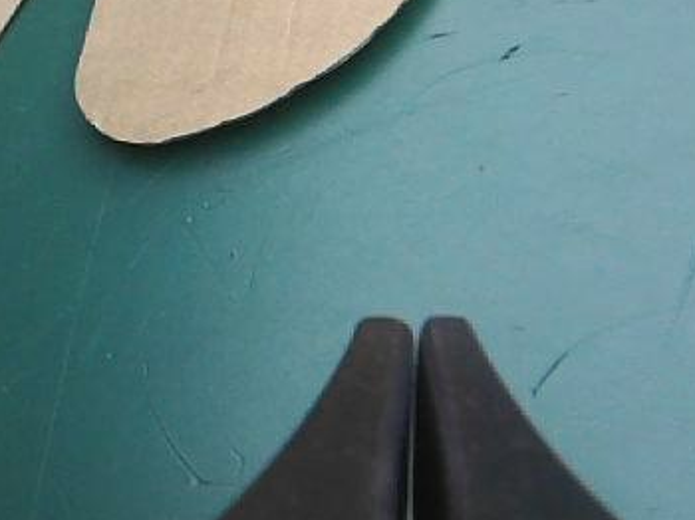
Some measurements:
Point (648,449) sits 20.8cm from the camera.
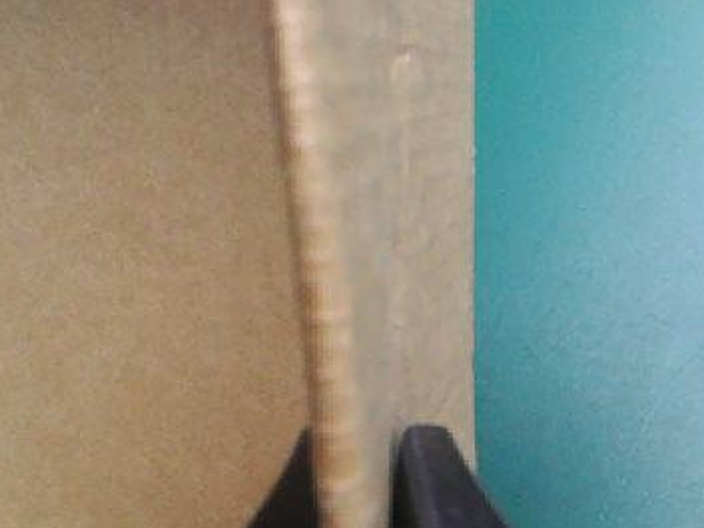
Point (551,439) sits 40.9cm from the camera.
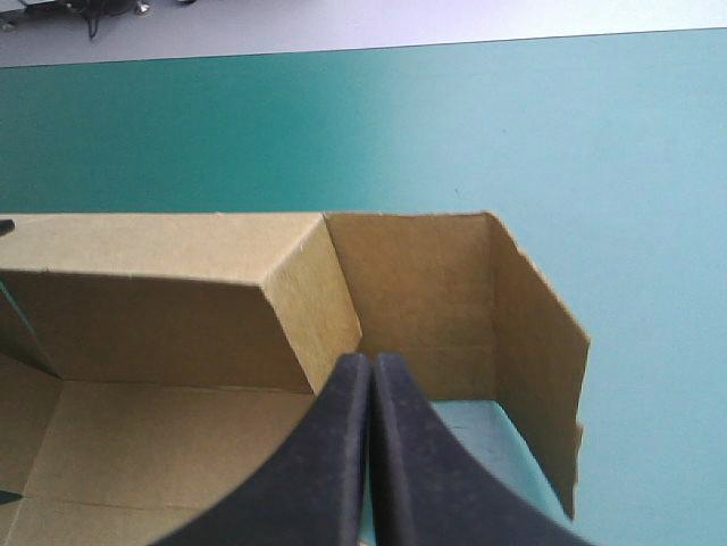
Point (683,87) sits 57.4cm from the camera.
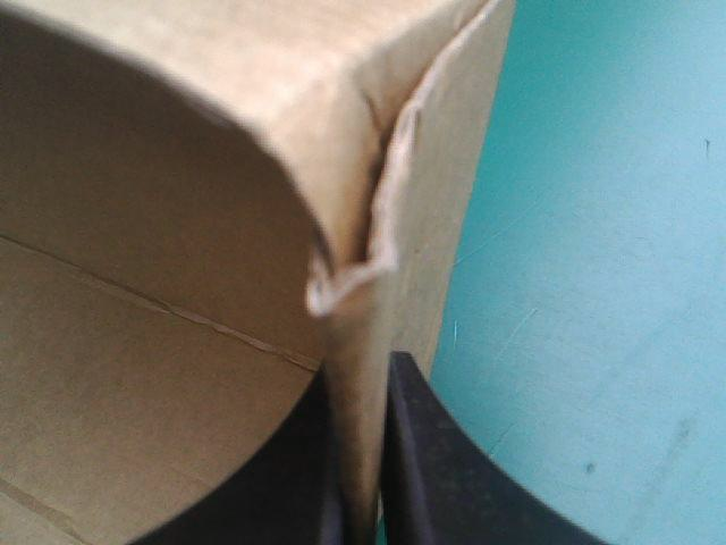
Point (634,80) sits 30.6cm from the camera.
